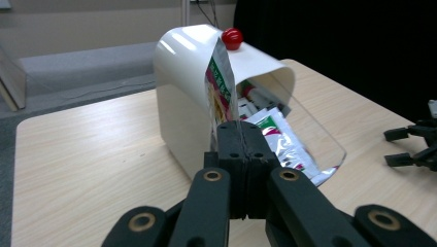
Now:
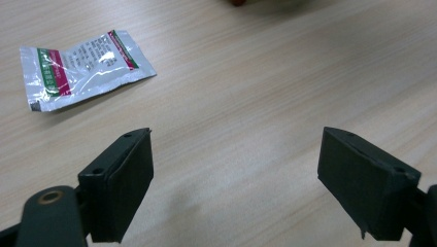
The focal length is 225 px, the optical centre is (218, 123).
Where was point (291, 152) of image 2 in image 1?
out of view
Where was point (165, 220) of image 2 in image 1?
out of view
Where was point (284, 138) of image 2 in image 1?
out of view
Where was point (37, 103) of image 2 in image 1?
out of view
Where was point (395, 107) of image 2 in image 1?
out of view
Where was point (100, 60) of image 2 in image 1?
out of view
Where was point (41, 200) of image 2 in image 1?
on the gripper
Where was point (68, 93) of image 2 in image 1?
out of view
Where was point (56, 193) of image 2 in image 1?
on the gripper
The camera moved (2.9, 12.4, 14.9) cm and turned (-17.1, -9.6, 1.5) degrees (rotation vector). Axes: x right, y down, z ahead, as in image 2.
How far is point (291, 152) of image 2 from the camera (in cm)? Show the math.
In image 1: out of view, so can't triangulate
Estimated depth ≈ 13.2 cm
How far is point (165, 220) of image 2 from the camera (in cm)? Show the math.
In image 1: out of view, so can't triangulate
Estimated depth ≈ 11.5 cm
